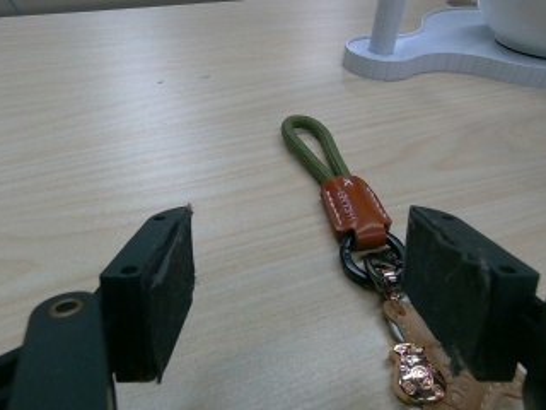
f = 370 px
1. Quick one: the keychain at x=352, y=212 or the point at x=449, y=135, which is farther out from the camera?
the point at x=449, y=135
